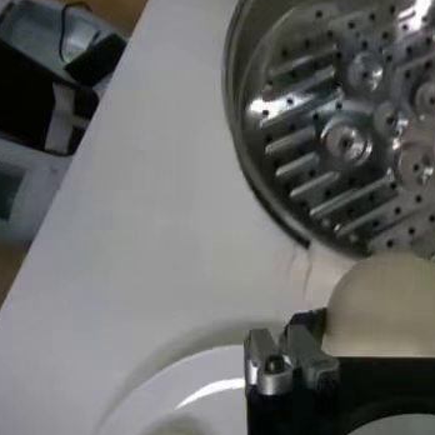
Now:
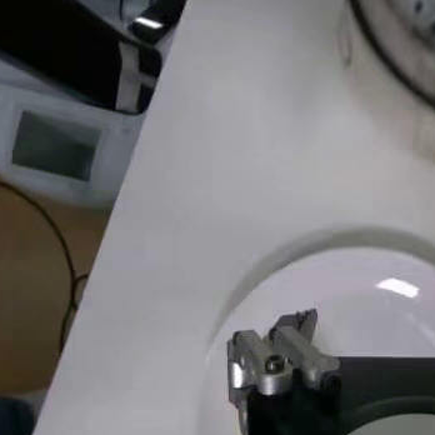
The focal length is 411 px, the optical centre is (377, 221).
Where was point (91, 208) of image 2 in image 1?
[9, 242]
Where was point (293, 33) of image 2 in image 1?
[206, 132]
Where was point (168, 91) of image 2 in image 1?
[77, 182]
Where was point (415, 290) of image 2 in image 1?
hidden
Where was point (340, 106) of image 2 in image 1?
[246, 204]
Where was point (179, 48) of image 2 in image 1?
[92, 140]
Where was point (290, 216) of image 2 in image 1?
[188, 308]
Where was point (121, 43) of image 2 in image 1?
[56, 84]
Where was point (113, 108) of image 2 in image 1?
[41, 146]
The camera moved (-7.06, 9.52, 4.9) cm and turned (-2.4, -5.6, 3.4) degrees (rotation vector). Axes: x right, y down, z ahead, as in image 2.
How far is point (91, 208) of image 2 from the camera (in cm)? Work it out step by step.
Same point in image 1: (9, 242)
Lens distortion: too large to triangulate
Depth by eye ≈ 101.0 cm
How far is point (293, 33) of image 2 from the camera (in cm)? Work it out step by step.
Same point in image 1: (206, 132)
Lens distortion: small
Corrected for the turn = (206, 132) rotated by (2.4, 5.6, -3.4) degrees = (245, 126)
Parallax in y = 126 − 33 = 93 px
Pixels from centre = 126 − 221 = -95 px
Depth = (focal length × move down − pixels from centre × move ahead) / parallax = (411 × 9.52 − (-95) × 4.9) / 93 = (3912.72 − (-465.5)) / 93 = 4378.22 / 93 = 47.1 cm
